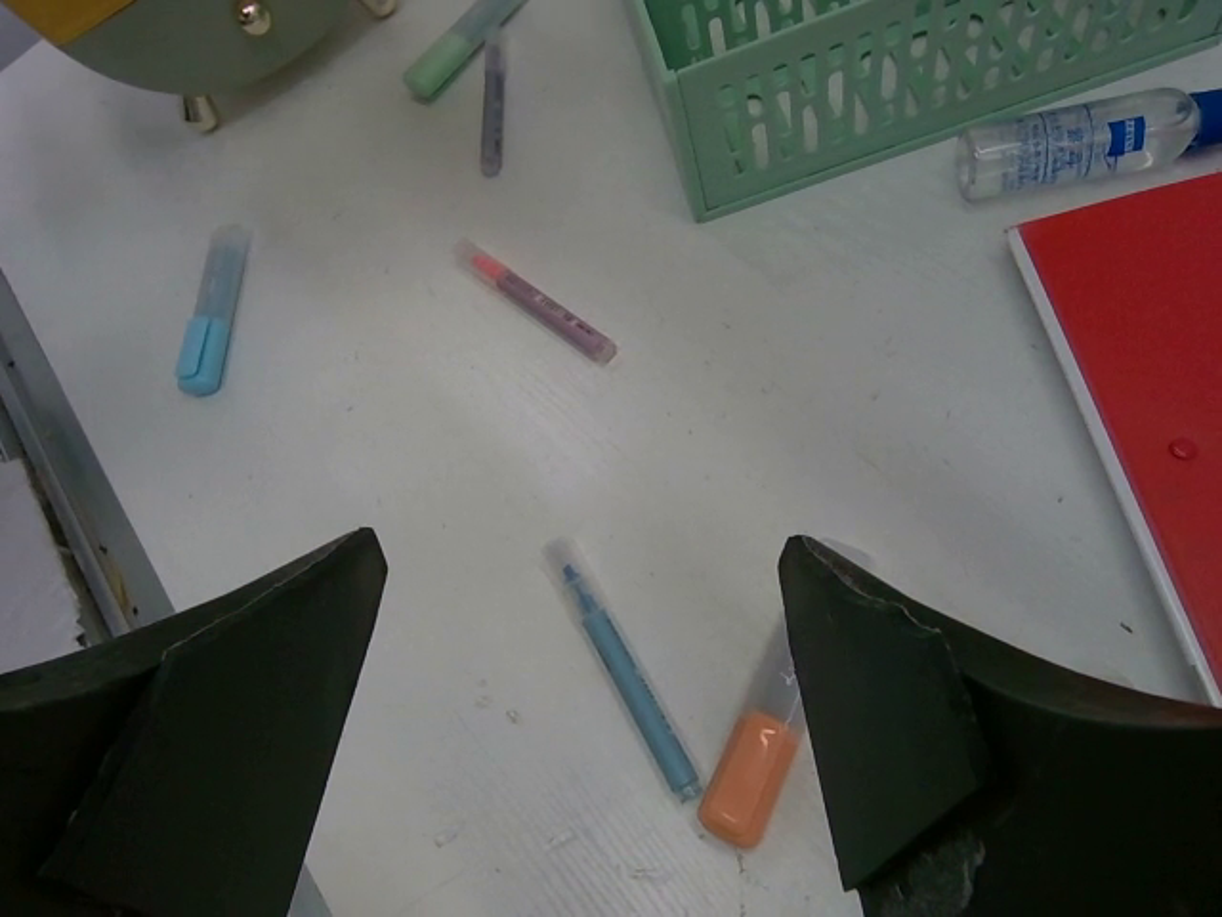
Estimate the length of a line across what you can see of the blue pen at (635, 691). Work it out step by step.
Real size ≈ 12.0 cm
Endpoints: (555, 544), (693, 797)
Size in the image = sqrt((693 - 555)^2 + (797 - 544)^2) = 288 px
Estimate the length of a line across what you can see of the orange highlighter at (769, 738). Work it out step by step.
Real size ≈ 2.3 cm
Endpoints: (736, 724), (796, 750)
Size in the image = sqrt((796 - 736)^2 + (750 - 724)^2) = 65 px
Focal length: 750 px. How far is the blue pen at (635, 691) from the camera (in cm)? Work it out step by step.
Distance = focal length * real size / size in the image = 750 * 12.0 / 288 = 31.2 cm
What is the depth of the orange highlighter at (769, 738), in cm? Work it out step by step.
Distance = focal length * real size / size in the image = 750 * 2.3 / 65 = 26.5 cm
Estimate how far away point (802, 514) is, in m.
0.313
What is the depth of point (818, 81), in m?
0.323
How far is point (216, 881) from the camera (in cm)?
8.8
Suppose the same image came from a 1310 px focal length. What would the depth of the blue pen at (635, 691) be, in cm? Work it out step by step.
Distance = focal length * real size / size in the image = 1310 * 12.0 / 288 = 54.6 cm
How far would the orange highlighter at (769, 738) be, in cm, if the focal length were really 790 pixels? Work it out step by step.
Distance = focal length * real size / size in the image = 790 * 2.3 / 65 = 28.0 cm
